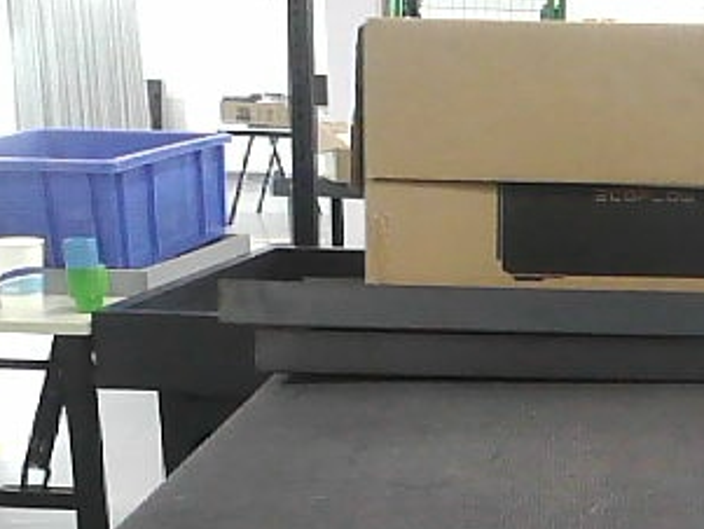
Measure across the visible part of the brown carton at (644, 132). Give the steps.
True span ~ 20.8 cm
Edge pixels: (642, 289), (647, 27)
Span in pixels = sqrt((647 - 642)**2 + (289 - 27)**2) = 262 px
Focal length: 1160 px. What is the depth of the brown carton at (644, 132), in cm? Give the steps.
Distance = focal length * true span / span in pixels = 1160 * 20.8 / 262 = 92.1 cm
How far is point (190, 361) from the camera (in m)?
1.290
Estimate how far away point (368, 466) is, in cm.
75.4
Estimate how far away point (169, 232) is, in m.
1.576
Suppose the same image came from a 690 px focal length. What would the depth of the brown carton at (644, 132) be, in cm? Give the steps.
Distance = focal length * true span / span in pixels = 690 * 20.8 / 262 = 54.8 cm
